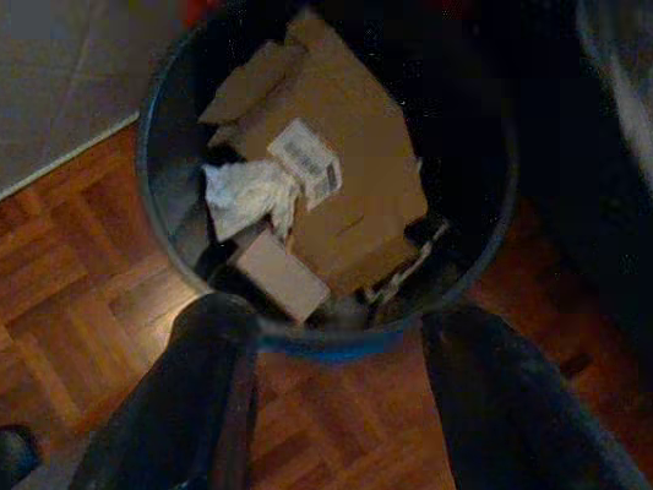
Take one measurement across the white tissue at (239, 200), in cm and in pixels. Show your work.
Real size: about 9.1 cm
Endpoints: (207, 202), (295, 199)
Size in pixels = sqrt((295 - 207)^2 + (202 - 199)^2) = 88 px
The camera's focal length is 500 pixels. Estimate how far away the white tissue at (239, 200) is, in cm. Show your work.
Distance = focal length * real size / size in pixels = 500 * 9.1 / 88 = 51.7 cm
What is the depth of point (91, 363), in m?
0.640
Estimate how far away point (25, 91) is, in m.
0.509
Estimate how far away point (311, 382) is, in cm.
65.5
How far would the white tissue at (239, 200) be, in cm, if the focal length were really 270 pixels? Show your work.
Distance = focal length * real size / size in pixels = 270 * 9.1 / 88 = 27.9 cm
